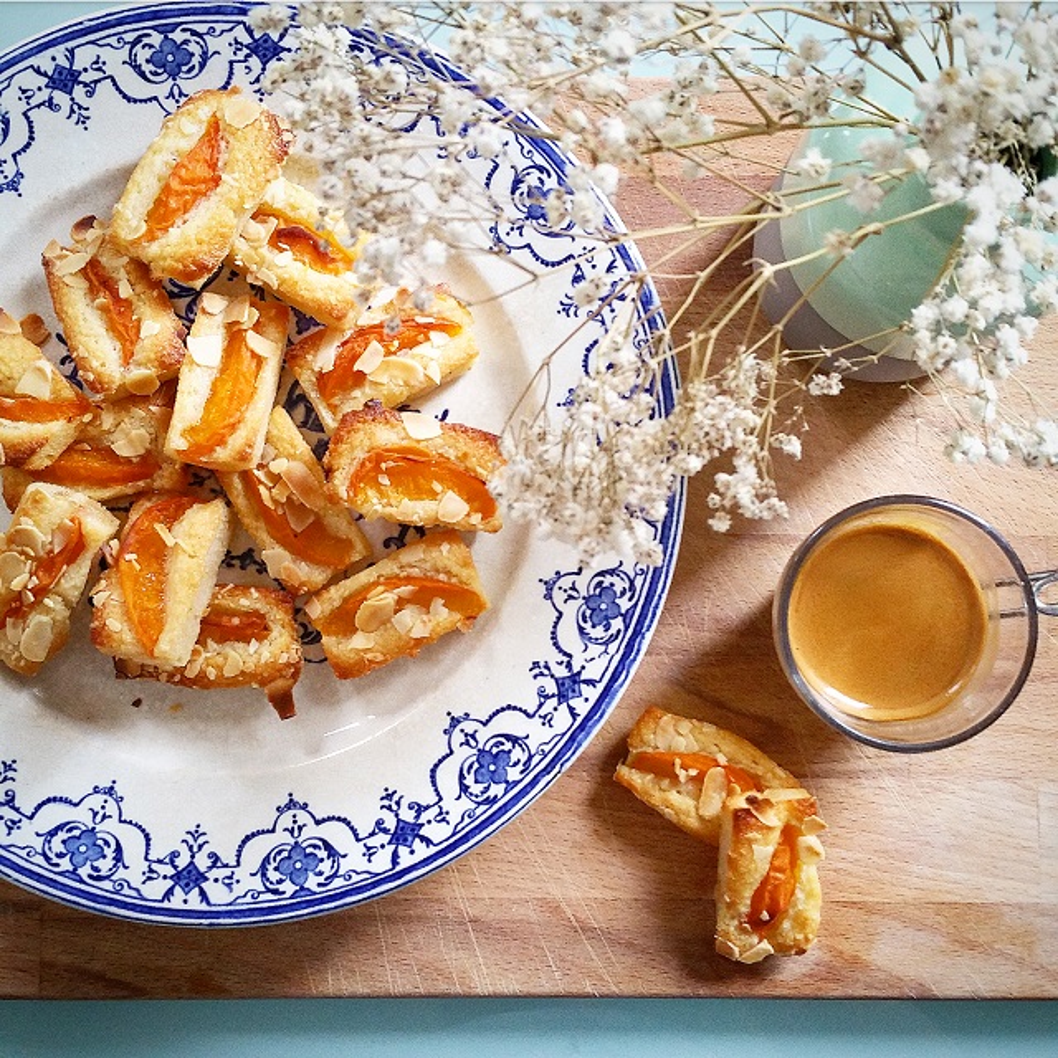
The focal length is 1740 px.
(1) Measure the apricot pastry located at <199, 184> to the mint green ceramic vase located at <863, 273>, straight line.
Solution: 17.2 cm
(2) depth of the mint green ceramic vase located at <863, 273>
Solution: 42.1 cm
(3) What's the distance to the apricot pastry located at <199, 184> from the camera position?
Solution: 45.3 cm
